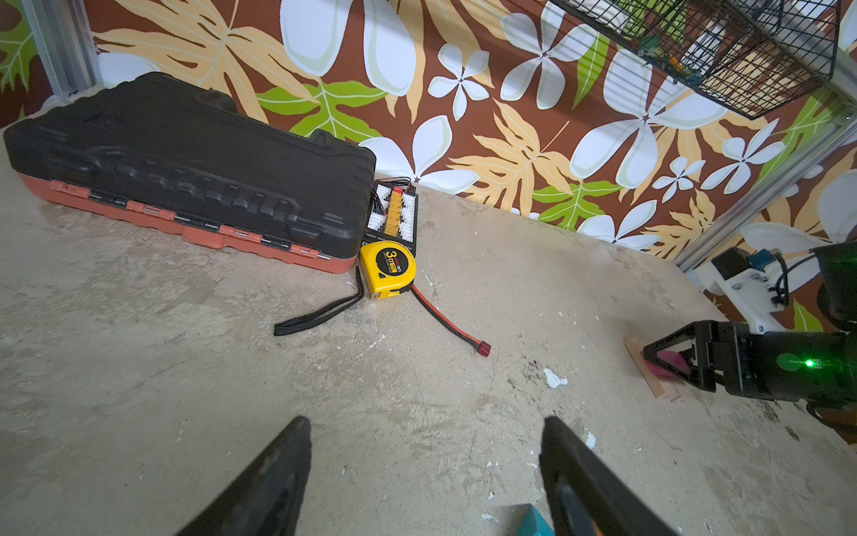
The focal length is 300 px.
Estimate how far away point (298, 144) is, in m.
0.351
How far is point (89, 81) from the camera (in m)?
0.395
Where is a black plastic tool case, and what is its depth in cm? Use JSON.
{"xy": [153, 155], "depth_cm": 25.0}
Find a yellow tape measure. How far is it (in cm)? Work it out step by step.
Location: (388, 263)
Endpoints: (381, 241), (395, 295)
Size in pixels = sqrt((395 - 381)^2 + (295 - 241)^2) = 56 px
Actual size ≈ 5.9 cm
Distance = focal length * actual size / size in pixels = 300 * 5.9 / 56 = 31.6 cm
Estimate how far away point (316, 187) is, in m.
0.307
